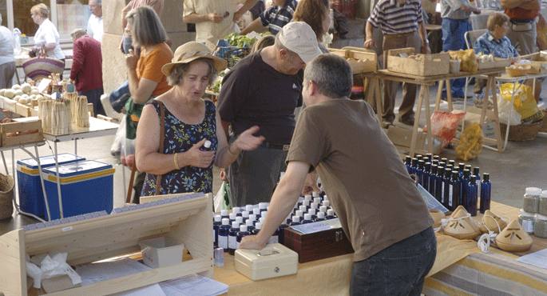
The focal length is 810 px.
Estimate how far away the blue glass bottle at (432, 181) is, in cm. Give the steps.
Edge pixels: (433, 164), (430, 193)
Physical size: about 14.2 cm
Size in pixels = sqrt((433 - 430)^2 + (193 - 164)^2) = 29 px
Depth = focal length * physical size / size in pixels = 810 * 14.2 / 29 = 396.6 cm
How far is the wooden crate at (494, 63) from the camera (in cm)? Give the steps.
Edge pixels: (478, 65), (511, 61)
Physical size: about 32.7 cm
Size in pixels = sqrt((511 - 478)^2 + (65 - 61)^2) = 33 px
Depth = focal length * physical size / size in pixels = 810 * 32.7 / 33 = 802.6 cm
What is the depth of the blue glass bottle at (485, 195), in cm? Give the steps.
Edge pixels: (485, 173), (483, 213)
Physical size: about 19.1 cm
Size in pixels = sqrt((485 - 483)^2 + (213 - 173)^2) = 40 px
Depth = focal length * physical size / size in pixels = 810 * 19.1 / 40 = 386.8 cm
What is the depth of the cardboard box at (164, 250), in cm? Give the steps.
Edge pixels: (140, 248), (184, 248)
Physical size: about 15.4 cm
Size in pixels = 184 - 140 = 44 px
Depth = focal length * physical size / size in pixels = 810 * 15.4 / 44 = 283.5 cm
